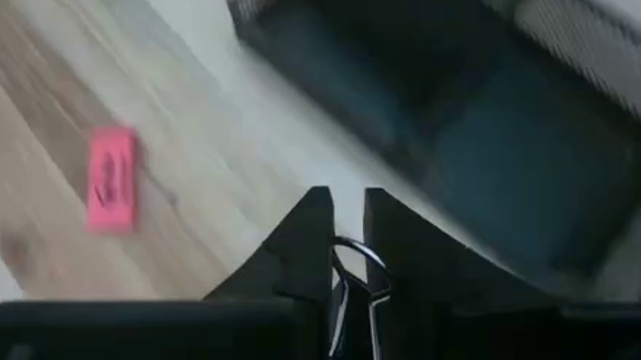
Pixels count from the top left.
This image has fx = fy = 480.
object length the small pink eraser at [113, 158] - 0.05 m.
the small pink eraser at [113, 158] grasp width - 0.02 m.
